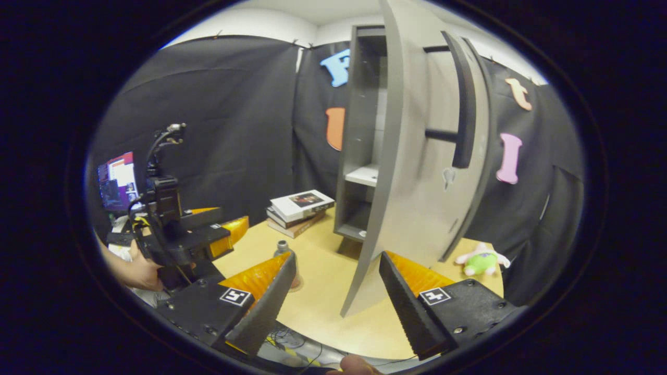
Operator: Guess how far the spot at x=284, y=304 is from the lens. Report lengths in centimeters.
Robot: 35.7 centimeters.
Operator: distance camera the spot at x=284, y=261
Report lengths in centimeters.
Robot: Roughly 13.0 centimeters from the viewpoint.
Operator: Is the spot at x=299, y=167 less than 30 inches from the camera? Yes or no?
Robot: no
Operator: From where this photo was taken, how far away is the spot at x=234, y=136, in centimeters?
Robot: Roughly 76.2 centimeters.
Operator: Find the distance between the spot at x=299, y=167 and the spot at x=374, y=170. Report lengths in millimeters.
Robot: It comes to 738 millimeters.
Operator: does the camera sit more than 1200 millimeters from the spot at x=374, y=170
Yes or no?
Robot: no
